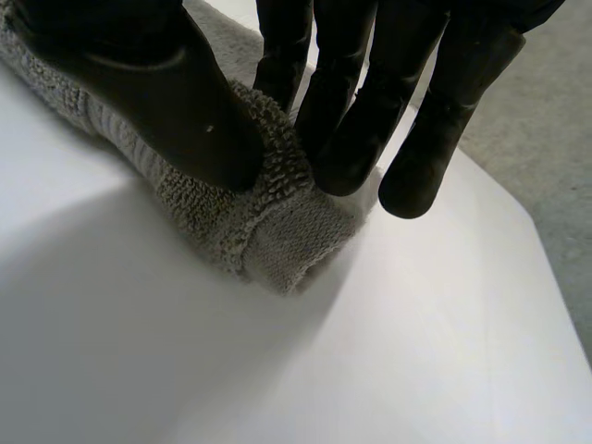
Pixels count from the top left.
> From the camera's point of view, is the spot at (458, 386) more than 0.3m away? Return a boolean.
false
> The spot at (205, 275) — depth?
approx. 13.0cm
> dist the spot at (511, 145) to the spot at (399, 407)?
approx. 54.8cm
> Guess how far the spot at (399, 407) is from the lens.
approx. 14.8cm
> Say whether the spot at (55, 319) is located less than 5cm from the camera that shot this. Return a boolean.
false
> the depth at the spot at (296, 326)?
approx. 14.1cm
